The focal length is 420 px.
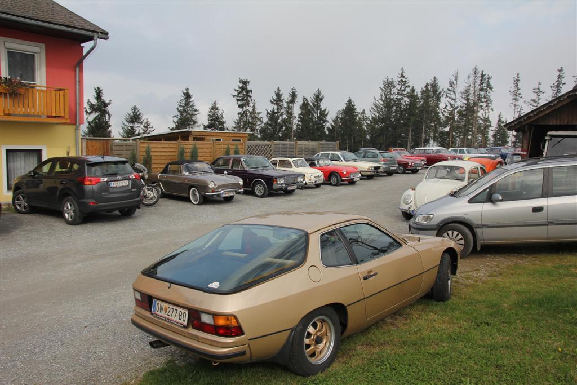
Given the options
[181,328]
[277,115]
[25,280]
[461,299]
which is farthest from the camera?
[277,115]

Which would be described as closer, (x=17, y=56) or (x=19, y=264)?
(x=19, y=264)

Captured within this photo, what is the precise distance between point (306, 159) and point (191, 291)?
889 inches

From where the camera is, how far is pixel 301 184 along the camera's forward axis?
19000mm

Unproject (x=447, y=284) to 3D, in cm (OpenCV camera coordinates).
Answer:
(198, 115, 530)

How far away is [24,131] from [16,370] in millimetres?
13331

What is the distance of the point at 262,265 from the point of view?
3.61m

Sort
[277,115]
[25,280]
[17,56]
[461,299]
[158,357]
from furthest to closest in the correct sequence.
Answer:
[277,115] > [17,56] > [25,280] > [461,299] > [158,357]

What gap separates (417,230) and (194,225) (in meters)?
6.47

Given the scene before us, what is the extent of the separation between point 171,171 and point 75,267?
8.99 meters

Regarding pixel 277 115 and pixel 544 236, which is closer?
pixel 544 236

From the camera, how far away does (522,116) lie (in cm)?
1439

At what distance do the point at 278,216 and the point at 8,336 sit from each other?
3460mm

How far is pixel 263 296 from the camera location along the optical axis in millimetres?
3312

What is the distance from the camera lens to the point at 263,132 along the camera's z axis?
66.6 m

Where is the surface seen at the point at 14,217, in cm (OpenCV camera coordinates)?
(-802, 73, 1244)

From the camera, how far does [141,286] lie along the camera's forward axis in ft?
12.8

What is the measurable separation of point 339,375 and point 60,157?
36.0ft

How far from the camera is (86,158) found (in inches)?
455

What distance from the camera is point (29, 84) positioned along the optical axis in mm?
14484

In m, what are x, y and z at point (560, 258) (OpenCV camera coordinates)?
(4.66, 1.13, 7.26)

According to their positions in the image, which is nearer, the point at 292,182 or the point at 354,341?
the point at 354,341

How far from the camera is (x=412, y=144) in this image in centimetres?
7300
